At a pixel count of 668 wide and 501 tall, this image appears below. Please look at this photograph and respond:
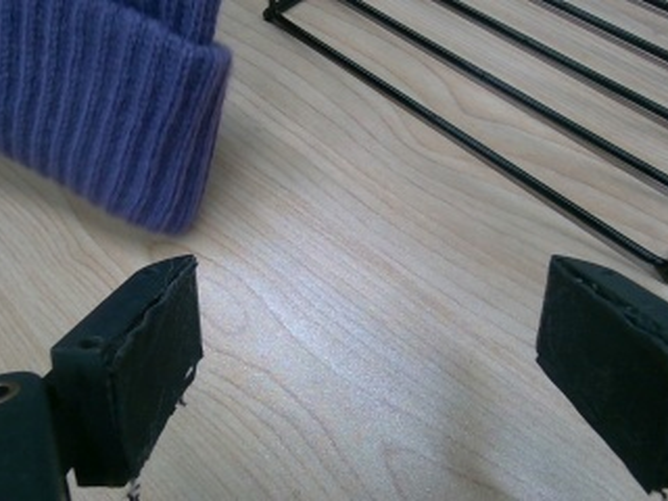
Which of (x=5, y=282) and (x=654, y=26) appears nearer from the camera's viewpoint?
(x=5, y=282)

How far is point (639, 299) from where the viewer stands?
73mm

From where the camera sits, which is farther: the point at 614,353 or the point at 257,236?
the point at 257,236

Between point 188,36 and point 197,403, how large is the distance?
10.4 centimetres

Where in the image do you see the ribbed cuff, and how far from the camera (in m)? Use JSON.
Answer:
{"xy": [78, 94], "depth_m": 0.133}

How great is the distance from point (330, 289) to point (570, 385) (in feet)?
0.251

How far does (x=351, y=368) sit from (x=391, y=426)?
19 millimetres

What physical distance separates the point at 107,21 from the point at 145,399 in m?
0.107

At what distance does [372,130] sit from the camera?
175 millimetres

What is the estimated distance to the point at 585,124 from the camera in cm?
17.4

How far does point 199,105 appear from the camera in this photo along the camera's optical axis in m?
0.133

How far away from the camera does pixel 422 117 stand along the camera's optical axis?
0.177 m

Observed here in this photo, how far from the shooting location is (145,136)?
0.445ft

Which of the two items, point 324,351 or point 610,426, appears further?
point 324,351

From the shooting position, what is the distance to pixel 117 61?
127mm

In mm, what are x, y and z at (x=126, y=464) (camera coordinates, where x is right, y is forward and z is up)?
(-29, 64, -30)

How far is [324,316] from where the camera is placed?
0.460 feet

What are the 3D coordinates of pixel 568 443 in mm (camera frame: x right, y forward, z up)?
(63, 122, -52)
